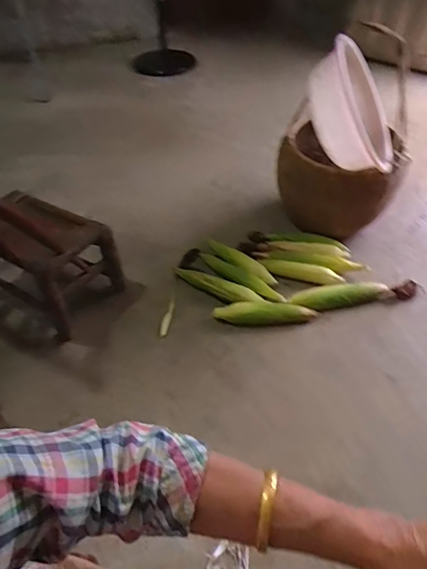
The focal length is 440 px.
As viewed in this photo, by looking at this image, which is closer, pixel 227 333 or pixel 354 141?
pixel 354 141

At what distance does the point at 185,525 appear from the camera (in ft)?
1.068

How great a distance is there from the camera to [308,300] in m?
1.256

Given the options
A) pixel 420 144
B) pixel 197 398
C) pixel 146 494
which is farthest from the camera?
pixel 420 144

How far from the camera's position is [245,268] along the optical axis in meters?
1.313

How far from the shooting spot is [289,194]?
1.422m

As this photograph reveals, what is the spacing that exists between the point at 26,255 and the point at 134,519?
0.998 m

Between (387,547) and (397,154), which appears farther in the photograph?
(397,154)

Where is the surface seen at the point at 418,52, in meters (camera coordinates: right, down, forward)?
(1.030, -1.166, 2.195)

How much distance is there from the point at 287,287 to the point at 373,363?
323 millimetres

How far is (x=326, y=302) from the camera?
1.265 meters

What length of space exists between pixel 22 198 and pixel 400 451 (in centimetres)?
122.5

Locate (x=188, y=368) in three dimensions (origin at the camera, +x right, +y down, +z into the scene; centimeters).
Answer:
(-6.8, 22.6, 117.3)

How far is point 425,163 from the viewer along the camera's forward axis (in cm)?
172.2

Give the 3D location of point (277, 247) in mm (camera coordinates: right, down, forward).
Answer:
(208, -120, 1420)

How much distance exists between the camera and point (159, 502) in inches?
12.80

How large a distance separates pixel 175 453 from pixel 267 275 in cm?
100.1

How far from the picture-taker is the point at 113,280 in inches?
52.63

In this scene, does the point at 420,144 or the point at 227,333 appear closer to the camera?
the point at 227,333

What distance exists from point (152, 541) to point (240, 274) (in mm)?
728

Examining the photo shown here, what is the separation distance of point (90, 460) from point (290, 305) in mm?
979

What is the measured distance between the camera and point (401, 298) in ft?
4.207

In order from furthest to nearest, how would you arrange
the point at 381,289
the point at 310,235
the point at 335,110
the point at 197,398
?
the point at 310,235 → the point at 381,289 → the point at 197,398 → the point at 335,110
